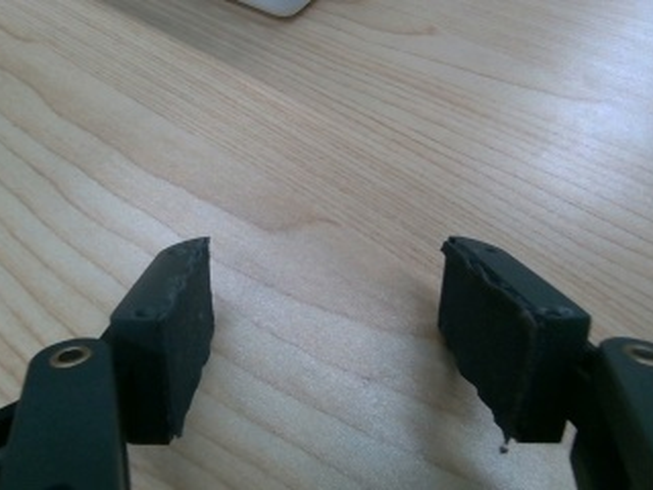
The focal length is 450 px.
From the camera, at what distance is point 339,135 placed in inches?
5.54

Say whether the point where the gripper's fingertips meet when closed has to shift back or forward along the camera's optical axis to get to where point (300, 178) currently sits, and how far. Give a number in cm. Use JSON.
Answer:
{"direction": "forward", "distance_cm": 1.8}

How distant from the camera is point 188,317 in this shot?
0.075 meters

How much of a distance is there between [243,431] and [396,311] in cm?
4.6

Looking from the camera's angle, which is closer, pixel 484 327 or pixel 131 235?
pixel 484 327

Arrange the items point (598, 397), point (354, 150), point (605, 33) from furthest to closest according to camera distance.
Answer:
point (605, 33) > point (354, 150) > point (598, 397)

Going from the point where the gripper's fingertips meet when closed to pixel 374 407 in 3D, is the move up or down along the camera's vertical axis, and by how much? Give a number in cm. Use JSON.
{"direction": "down", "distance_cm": 3.0}

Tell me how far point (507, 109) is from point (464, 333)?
0.315ft

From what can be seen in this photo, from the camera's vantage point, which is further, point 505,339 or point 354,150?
point 354,150

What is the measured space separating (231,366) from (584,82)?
0.152 metres

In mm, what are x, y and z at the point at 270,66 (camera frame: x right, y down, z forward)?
(-20, -63, 156)

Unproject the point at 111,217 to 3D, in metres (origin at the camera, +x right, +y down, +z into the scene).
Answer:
(-0.061, -0.008, 0.120)

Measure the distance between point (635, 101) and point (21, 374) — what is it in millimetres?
200

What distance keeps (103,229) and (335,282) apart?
6.6 centimetres

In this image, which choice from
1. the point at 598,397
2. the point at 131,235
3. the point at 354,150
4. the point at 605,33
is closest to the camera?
the point at 598,397

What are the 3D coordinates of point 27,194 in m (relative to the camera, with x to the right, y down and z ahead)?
(-0.087, -0.015, 0.122)

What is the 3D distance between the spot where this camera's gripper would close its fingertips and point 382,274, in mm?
15

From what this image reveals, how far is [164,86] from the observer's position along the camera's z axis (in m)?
0.148

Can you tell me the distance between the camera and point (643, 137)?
14.8 cm

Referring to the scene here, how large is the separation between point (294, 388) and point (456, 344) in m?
0.037

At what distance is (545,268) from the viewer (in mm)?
121

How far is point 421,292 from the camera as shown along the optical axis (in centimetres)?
11.5

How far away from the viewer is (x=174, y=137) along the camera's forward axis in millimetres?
136

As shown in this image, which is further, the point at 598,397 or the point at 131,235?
the point at 131,235

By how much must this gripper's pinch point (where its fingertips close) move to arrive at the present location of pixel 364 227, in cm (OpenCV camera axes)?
(1.0, -1.1, 1.1)

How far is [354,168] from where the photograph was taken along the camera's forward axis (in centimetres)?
13.4

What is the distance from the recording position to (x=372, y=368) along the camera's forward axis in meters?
0.104
